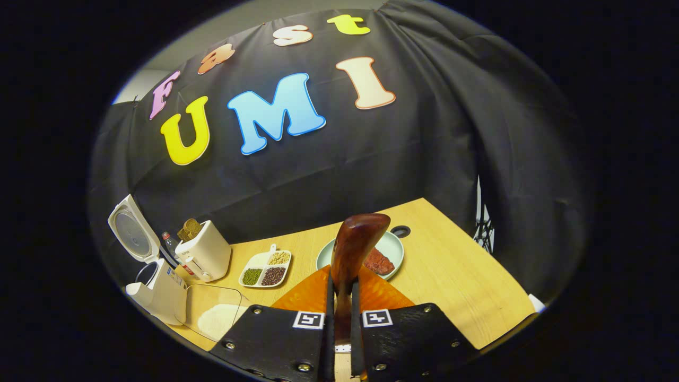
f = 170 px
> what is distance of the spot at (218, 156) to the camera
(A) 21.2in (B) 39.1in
A
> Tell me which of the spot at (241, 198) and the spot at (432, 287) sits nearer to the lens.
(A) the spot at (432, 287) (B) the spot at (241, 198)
A
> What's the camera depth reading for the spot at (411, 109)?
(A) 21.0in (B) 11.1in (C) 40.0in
A
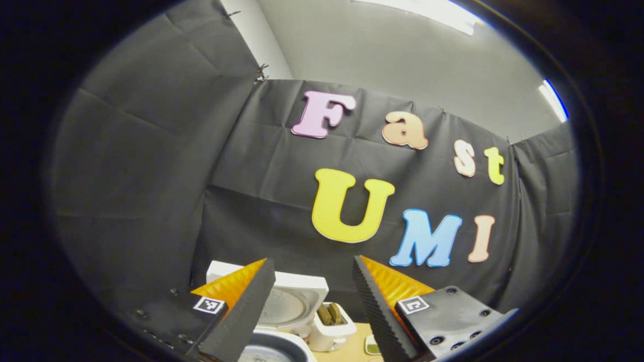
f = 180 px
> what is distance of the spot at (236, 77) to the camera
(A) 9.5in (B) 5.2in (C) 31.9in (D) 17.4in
C
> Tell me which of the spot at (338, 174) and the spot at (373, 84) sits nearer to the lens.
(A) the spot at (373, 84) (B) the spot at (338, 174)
B
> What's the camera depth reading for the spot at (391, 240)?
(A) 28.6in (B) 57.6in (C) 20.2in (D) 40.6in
A
